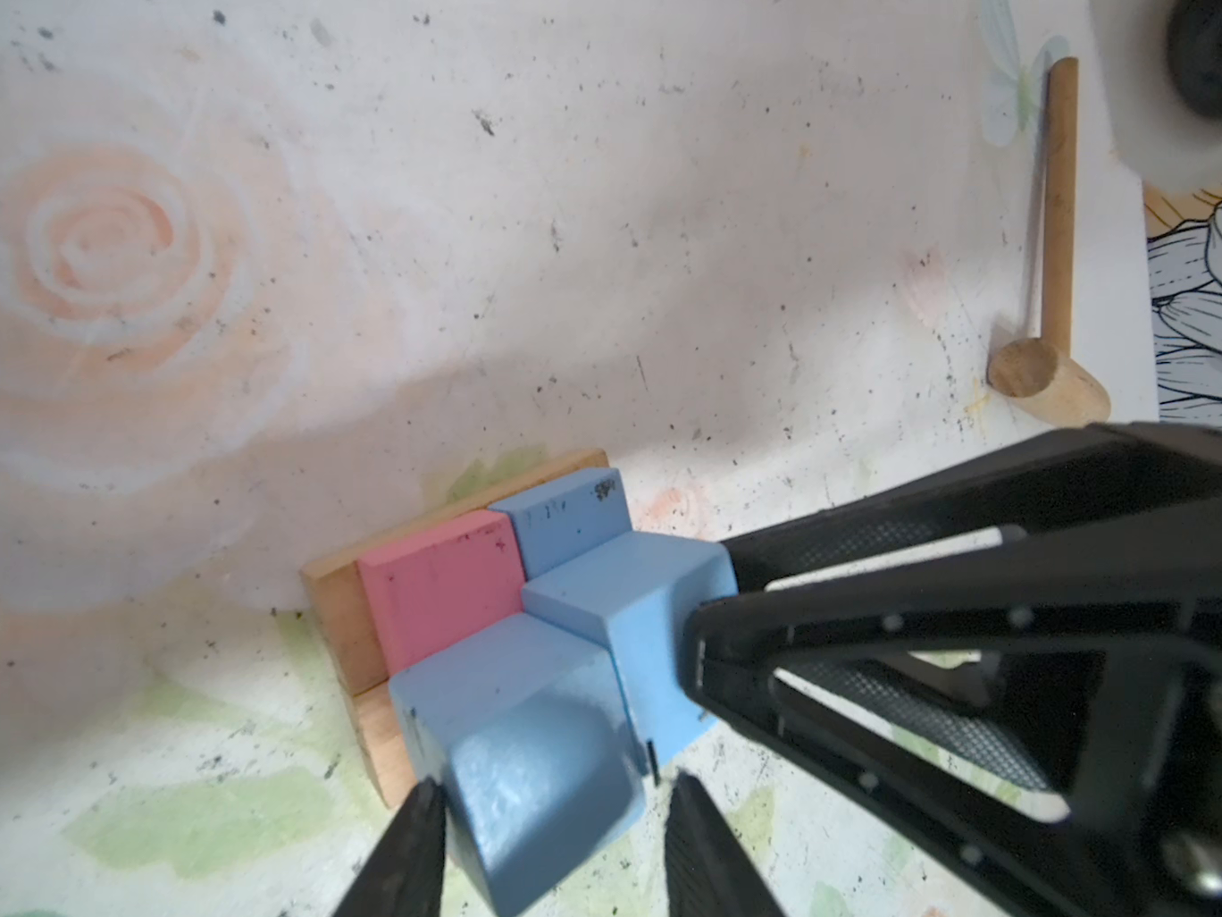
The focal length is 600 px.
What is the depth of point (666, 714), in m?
0.104
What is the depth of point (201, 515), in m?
0.120
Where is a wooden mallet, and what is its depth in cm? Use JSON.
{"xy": [1037, 375], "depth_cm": 27.0}
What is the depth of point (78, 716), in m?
0.110
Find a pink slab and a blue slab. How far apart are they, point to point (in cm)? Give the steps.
Pink slab: at (441, 580), depth ≈ 11.4 cm
Blue slab: at (513, 719), depth ≈ 9.0 cm
Difference across the image ≈ 2.2 cm
Depth difference = 11.4 - 9.0 = 2.4 cm
Total distance = sqrt(difference across the image^2 + depth difference^2) = sqrt(2.2^2 + 2.4^2) = 3.3 cm
